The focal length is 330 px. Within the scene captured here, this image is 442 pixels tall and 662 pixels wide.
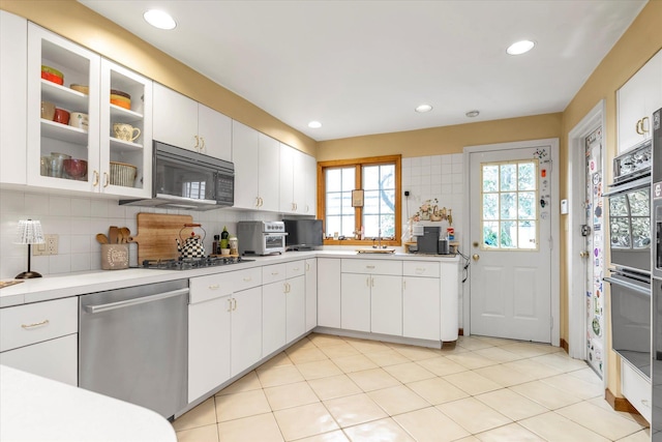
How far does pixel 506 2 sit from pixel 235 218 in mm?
2777

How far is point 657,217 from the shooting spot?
57.2 inches

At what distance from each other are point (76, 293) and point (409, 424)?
194 cm

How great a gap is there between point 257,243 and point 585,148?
3188 mm

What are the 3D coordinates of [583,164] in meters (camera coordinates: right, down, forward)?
(2.32, -0.52, 3.06)

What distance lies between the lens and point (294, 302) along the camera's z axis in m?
3.31

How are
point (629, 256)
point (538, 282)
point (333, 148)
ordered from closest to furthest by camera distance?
point (629, 256), point (538, 282), point (333, 148)

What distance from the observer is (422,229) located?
357 cm

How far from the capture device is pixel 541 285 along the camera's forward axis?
11.5 feet

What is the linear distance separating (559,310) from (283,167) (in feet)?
10.7

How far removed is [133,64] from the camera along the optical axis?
2.12 m

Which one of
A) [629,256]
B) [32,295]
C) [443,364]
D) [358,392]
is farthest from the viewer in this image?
[443,364]

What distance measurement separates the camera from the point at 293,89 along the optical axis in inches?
116

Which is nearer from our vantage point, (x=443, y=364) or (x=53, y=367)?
(x=53, y=367)

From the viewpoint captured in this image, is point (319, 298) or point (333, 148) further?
point (333, 148)

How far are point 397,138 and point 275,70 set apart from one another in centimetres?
203

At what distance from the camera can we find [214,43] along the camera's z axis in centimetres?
224

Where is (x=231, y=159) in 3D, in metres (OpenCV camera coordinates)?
(-0.88, -0.54, 2.93)

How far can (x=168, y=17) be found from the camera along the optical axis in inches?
77.4

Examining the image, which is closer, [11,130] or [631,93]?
[11,130]

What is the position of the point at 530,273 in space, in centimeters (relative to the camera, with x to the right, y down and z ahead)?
(213, 56, 357)

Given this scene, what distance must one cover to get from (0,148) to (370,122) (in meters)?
3.14

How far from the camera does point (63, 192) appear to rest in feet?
6.09
